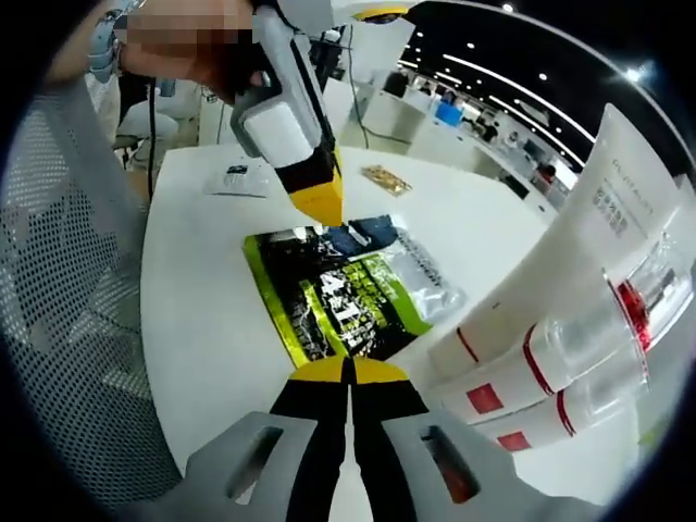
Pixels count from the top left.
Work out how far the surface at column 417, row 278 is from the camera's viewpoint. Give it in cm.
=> around 19.2 centimeters
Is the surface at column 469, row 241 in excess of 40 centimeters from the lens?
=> no
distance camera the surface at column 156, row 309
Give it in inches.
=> around 3.9 inches
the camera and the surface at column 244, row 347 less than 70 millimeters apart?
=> no
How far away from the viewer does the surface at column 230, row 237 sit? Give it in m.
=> around 0.157 meters
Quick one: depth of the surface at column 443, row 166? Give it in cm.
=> around 51.7 centimeters
